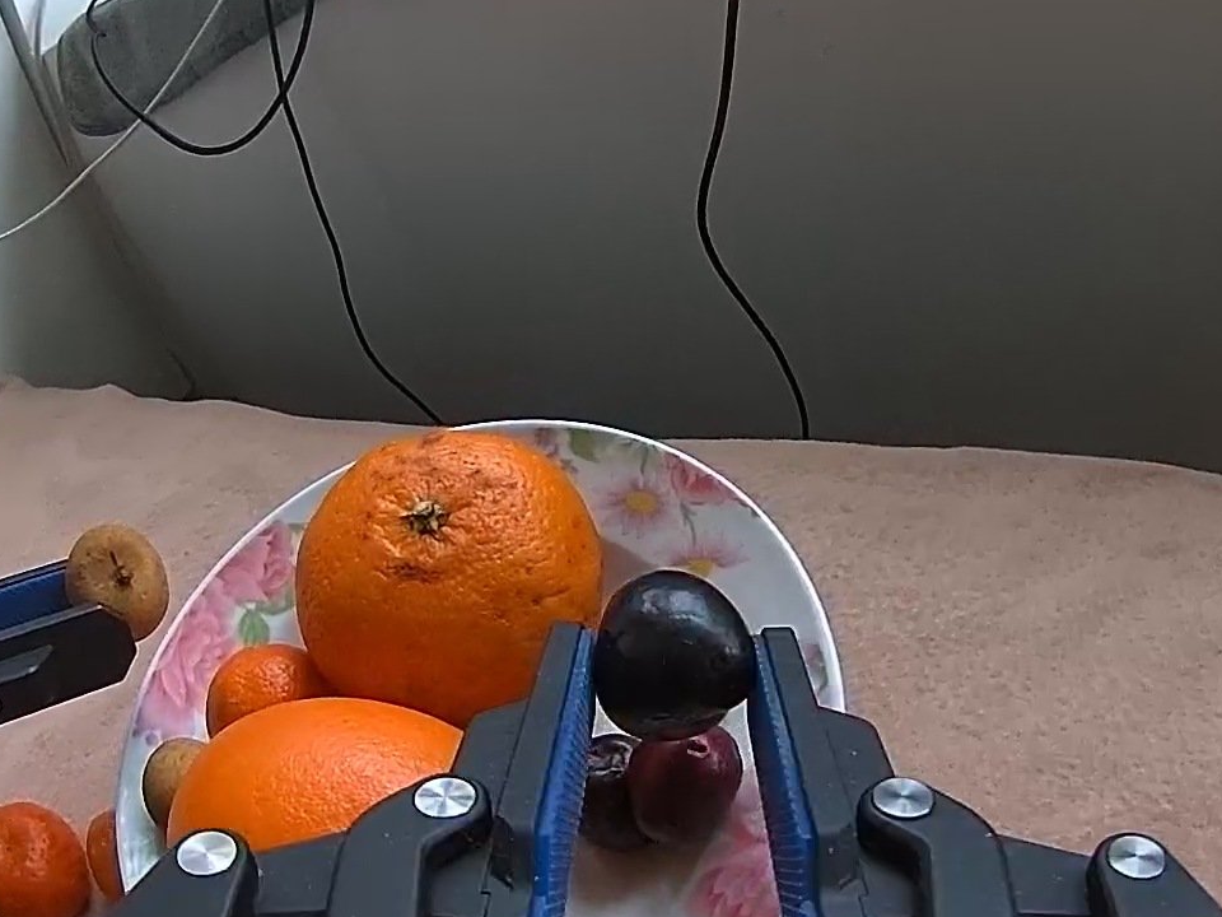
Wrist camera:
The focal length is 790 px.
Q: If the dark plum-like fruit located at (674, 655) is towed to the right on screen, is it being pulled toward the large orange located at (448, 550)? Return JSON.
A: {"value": "no"}
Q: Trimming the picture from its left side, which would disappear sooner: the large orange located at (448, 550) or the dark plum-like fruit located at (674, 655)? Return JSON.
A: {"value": "the large orange"}
